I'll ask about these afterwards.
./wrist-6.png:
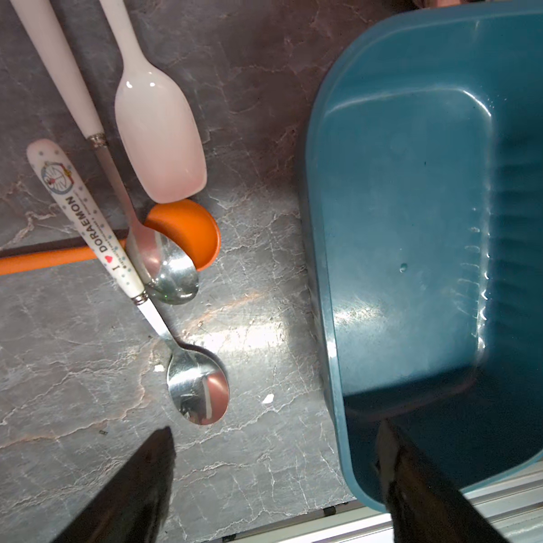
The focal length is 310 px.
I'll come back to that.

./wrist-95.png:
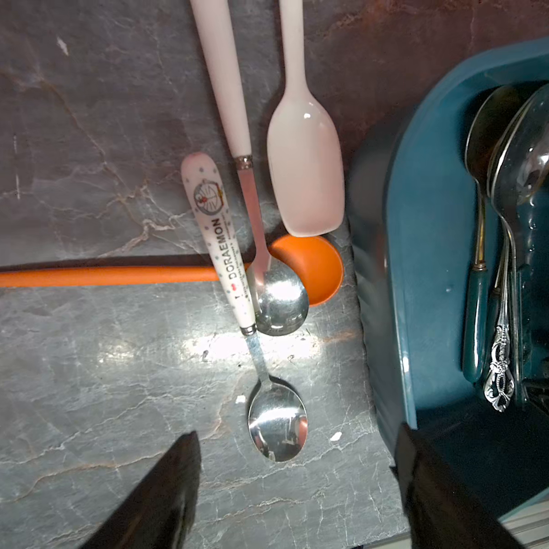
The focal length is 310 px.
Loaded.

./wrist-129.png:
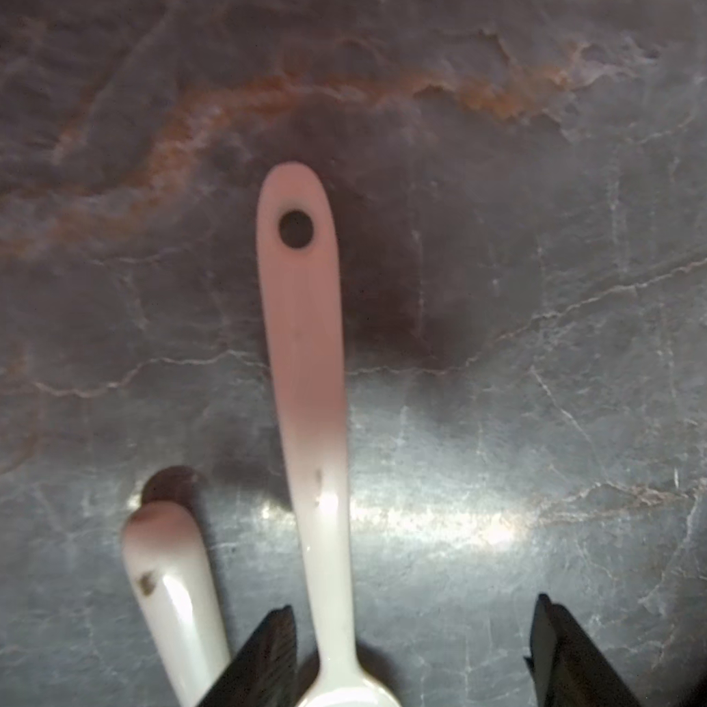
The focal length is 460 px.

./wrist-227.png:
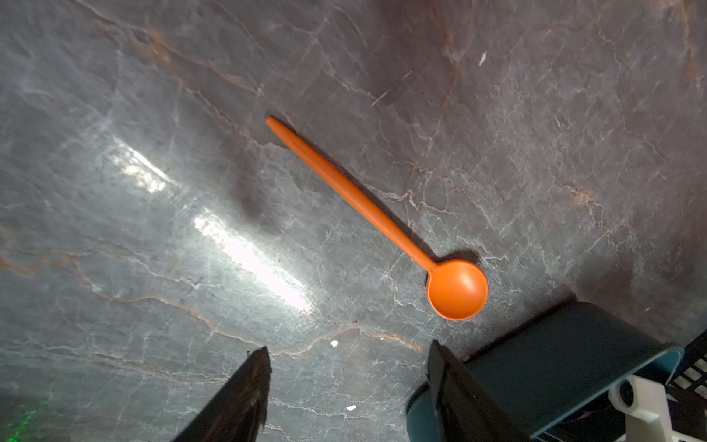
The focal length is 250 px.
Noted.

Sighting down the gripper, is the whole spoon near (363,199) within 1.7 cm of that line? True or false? false
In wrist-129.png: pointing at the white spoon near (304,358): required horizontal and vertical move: 2.2 cm left and 4.9 cm up
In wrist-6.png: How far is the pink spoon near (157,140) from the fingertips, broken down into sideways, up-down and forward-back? 6.1 cm left, 7.3 cm up and 10.5 cm forward
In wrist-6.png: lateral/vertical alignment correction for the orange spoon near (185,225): 5.1 cm left and 3.2 cm up
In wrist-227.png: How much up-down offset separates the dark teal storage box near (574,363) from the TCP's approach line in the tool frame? 9.6 cm down
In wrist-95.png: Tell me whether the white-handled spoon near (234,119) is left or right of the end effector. left
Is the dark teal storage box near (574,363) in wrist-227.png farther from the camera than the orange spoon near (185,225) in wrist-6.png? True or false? true
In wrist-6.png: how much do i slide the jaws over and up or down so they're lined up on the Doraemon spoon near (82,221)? 9.6 cm left and 4.0 cm up
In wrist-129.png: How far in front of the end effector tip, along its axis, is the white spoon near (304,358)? 1.9 cm
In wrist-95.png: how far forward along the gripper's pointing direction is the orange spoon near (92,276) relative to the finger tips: 6.5 cm
